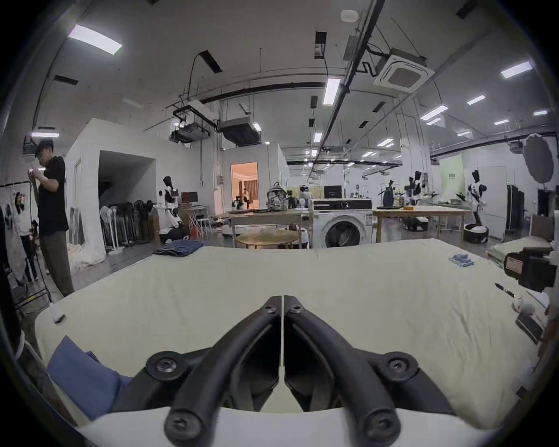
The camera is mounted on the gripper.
| the point at (233,284) camera distance | 0.59 metres |
| depth difference (the point at (336,203) farther than the point at (381,311)) | 1.08 metres |
| line length the point at (381,311) to the point at (188,155) | 6.75 metres |
| the point at (310,140) distance from viewpoint | 8.24 metres |
| far object the point at (379,315) vs the point at (152,211) | the point at (152,211) |
| range the point at (152,211) to the point at (310,140) | 8.06 metres |
